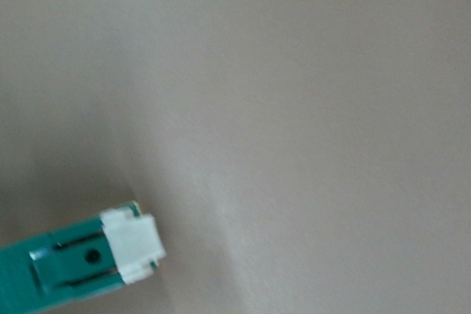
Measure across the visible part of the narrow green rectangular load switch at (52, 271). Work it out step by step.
Physical size ≈ 4.3 cm
Edge pixels: (40, 235), (64, 303)
Size in the image = √((64 − 40)² + (303 − 235)²) = 72 px
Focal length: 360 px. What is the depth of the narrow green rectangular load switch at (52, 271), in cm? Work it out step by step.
Distance from the camera = focal length × physical size ÷ size in the image = 360 × 4.3 ÷ 72 = 21.5 cm
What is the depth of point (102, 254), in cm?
19.6
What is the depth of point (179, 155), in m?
0.25
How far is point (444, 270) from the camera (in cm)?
27.1
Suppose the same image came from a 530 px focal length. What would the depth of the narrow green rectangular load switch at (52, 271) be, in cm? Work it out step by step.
Distance from the camera = focal length × physical size ÷ size in the image = 530 × 4.3 ÷ 72 = 31.7 cm
